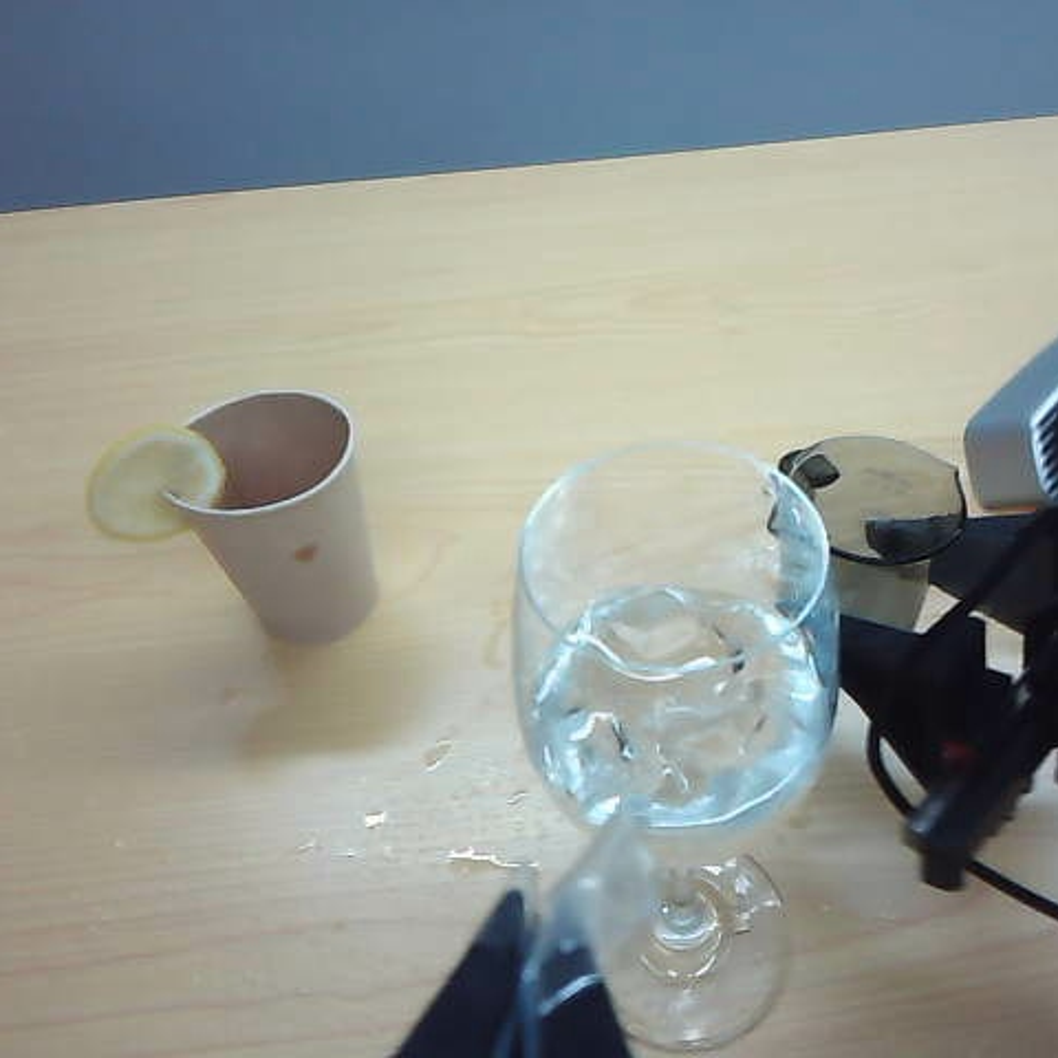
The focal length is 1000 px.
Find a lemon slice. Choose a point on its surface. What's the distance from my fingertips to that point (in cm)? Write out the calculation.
Where the fingertips would meet: at (533, 932), depth ≈ 9.5 cm
Lemon slice: at (155, 461), depth ≈ 37.5 cm
Ahead = object depth - fingertip depth = 37.5 - 9.5 = 28.0 cm
Right of the fingertips ≈ -16.9 cm
Down from the fingertips ≈ -6.4 cm
Total distance = sqrt(ahead^2 + right^2 + down^2) = sqrt(28.0^2 + (-16.9)^2 + (-6.4)^2) = 33.3 cm
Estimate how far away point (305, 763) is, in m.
0.407
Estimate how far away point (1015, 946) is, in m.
0.345
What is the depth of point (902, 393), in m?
0.551
